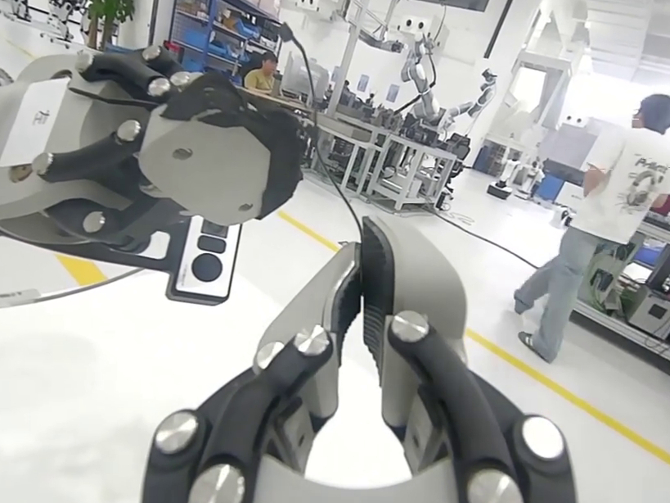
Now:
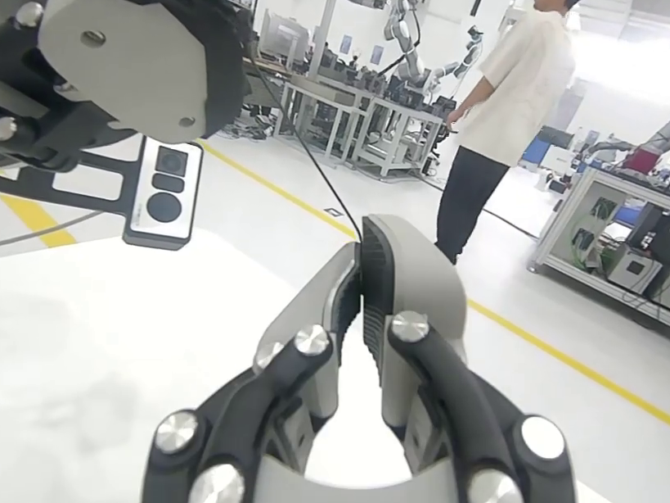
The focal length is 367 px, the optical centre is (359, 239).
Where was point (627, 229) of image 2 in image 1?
[647, 270]
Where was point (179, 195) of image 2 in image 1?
[221, 255]
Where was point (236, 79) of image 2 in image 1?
[290, 175]
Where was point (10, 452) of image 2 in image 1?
[38, 498]
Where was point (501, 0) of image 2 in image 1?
[513, 44]
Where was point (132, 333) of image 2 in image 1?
[156, 375]
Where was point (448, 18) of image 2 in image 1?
[463, 60]
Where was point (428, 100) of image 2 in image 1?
[442, 137]
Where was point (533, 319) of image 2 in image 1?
[551, 362]
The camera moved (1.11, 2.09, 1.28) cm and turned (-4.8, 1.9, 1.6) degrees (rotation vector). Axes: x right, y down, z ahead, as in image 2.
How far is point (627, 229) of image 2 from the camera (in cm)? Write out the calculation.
Same point in image 1: (647, 270)
Lens distortion: small
Corrected for the turn = (647, 270) rotated by (4.8, -1.9, -1.6) degrees = (627, 231)
Shift in y = 231 - 229 = 2 px, too small to triangulate
Estimated depth: about 304.4 cm
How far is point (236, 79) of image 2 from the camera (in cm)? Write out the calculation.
Same point in image 1: (290, 175)
Lens distortion: small
Corrected for the turn = (290, 175) rotated by (4.8, -1.9, -1.6) degrees = (274, 144)
Shift in y = 144 - 79 = 65 px
Pixels from centre = 144 - 239 = -95 px
Depth = (focal length * move down - pixels from centre * move ahead) / shift = (367 * 2.09 - (-95) * 1.28) / 65 = (767.03 - (-121.6)) / 65 = 888.63 / 65 = 13.7 cm
